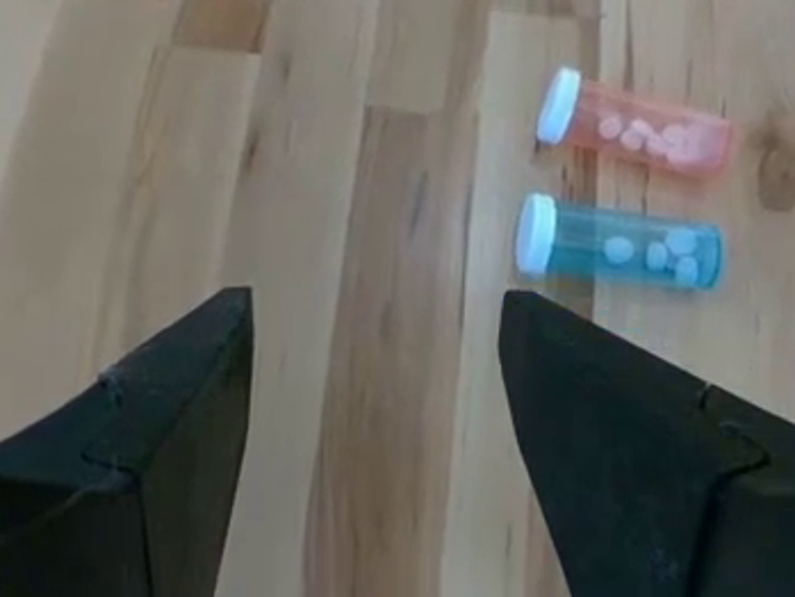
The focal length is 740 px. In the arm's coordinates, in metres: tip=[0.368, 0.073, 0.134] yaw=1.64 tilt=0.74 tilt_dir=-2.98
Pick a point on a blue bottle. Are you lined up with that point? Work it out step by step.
Blue bottle: pixel (579, 240)
Where the gripper would land, going straight down: (392, 423)
Offset right in the picture ≈ 0.064 m
Offset up in the picture ≈ 0.057 m
Picture right, in the arm's axes = (cos(yaw), sin(yaw)) = (cos(1.64), sin(1.64)) = (-0.069, 0.998)
Picture up, in the arm's axes = (-sin(yaw), cos(yaw)) = (-0.998, -0.069)
Move = offset right × picture right + offset up × picture up = 0.064 × (-0.069, 0.998) + 0.057 × (-0.998, -0.069) = (-0.061, 0.060) m
Target = tip + move = (0.368, 0.073) + (-0.061, 0.060) = (0.307, 0.133) m
Length of the move = √((-0.061)² + 0.060²) = 0.086 m
Lined up (within 0.02 m)? 0.086 ≥ 0.02, so no
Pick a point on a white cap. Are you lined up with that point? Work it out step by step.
White cap: pixel (563, 90)
Where the gripper would land, going straight down: (392, 423)
Offset right in the picture ≈ 0.064 m
Offset up in the picture ≈ 0.111 m
Picture right, in the arm's axes = (cos(yaw), sin(yaw)) = (cos(1.64), sin(1.64)) = (-0.069, 0.998)
Picture up, in the arm's axes = (-sin(yaw), cos(yaw)) = (-0.998, -0.069)
Move = offset right × picture right + offset up × picture up = 0.064 × (-0.069, 0.998) + 0.111 × (-0.998, -0.069) = (-0.115, 0.056) m
Target = tip + move = (0.368, 0.073) + (-0.115, 0.056) = (0.253, 0.129) m
Length of the move = √((-0.115)² + 0.056²) = 0.128 m
Lined up (within 0.02 m)? 0.128 ≥ 0.02, so no
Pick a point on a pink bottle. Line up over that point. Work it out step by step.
Pink bottle: pixel (675, 137)
Where the gripper would land, going straight down: (392, 423)
Offset right in the picture ≈ 0.104 m
Offset up in the picture ≈ 0.096 m
Picture right, in the arm's axes = (cos(yaw), sin(yaw)) = (cos(1.64), sin(1.64)) = (-0.069, 0.998)
Picture up, in the arm's axes = (-sin(yaw), cos(yaw)) = (-0.998, -0.069)
Move = offset right × picture right + offset up × picture up = 0.104 × (-0.069, 0.998) + 0.096 × (-0.998, -0.069) = (-0.103, 0.097) m
Target = tip + move = (0.368, 0.073) + (-0.103, 0.097) = (0.265, 0.170) m
Length of the move = √((-0.103)² + 0.097²) = 0.141 m
Lined up before moving (within 0.02 m)? 0.141 ≥ 0.02, so no
